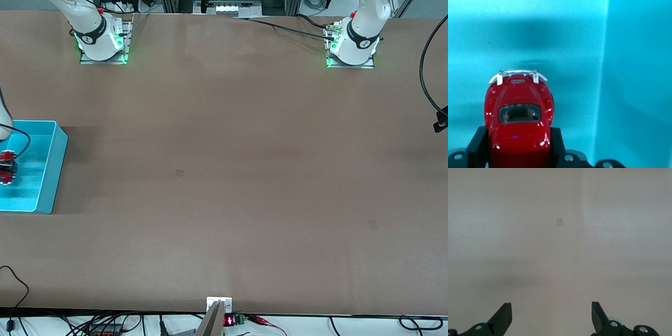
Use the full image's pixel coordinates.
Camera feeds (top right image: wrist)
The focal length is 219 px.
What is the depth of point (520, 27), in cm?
20.0
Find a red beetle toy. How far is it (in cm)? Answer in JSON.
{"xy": [518, 136], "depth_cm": 11.9}
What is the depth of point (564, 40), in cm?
21.0
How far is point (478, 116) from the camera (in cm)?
21.7
